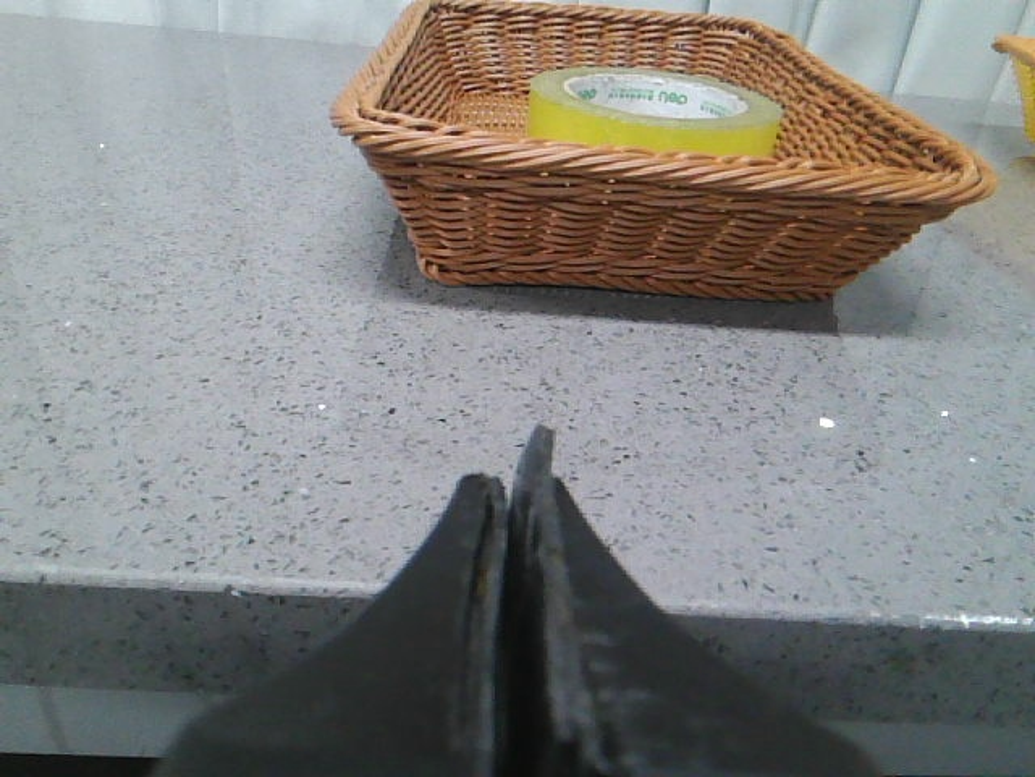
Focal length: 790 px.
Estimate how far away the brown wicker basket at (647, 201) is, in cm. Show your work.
Actual size ≈ 22.9 cm
Opposite edges: (347, 136), (988, 166)
Size in pixels = √((988 - 347)² + (166 - 136)²) = 642 px
Depth = focal length × actual size / size in pixels = 790 × 22.9 / 642 = 28.2 cm
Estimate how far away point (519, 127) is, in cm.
49.5
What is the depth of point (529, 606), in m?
0.092
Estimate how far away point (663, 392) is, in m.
0.264
